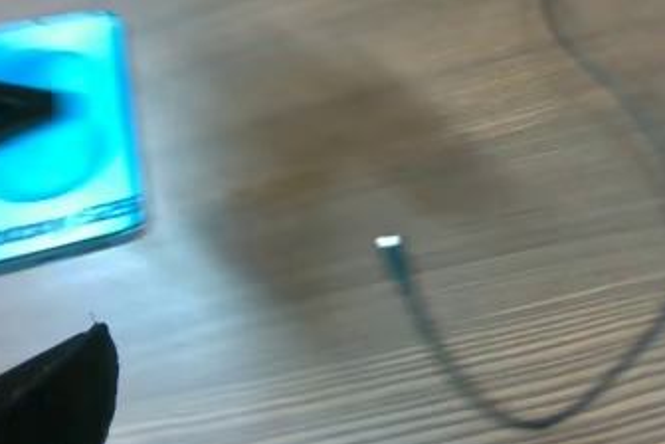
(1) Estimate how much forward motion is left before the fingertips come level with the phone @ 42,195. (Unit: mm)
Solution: Approx. 148 mm.
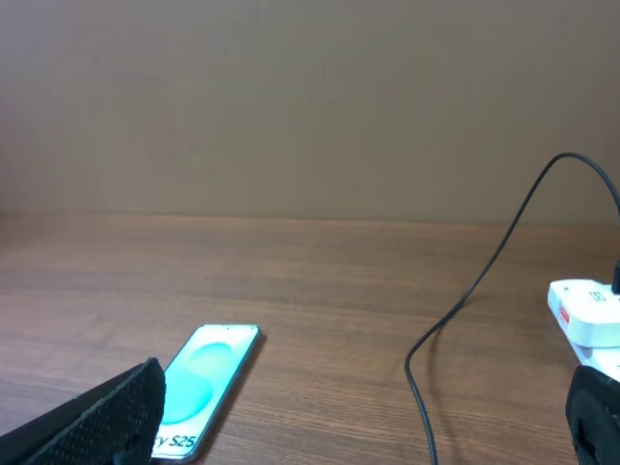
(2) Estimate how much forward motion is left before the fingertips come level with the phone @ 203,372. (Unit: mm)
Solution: Approx. 209 mm.
